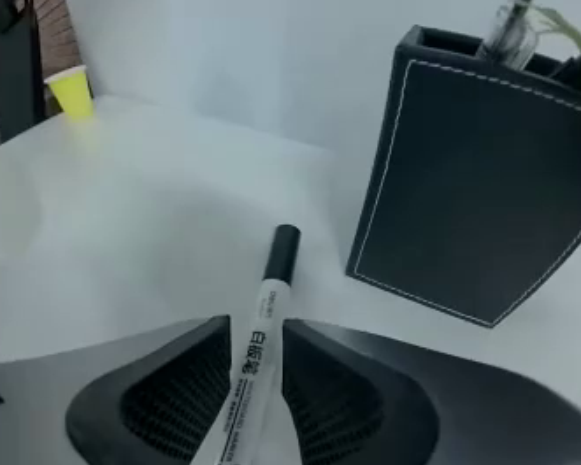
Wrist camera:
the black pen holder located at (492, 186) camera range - 0.084 m
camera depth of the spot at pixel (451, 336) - 0.130 m
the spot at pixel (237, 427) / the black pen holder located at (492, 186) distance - 0.142 m
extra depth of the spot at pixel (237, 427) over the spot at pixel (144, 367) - 0.041 m
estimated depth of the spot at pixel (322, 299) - 0.147 m
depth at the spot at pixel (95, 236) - 0.172 m
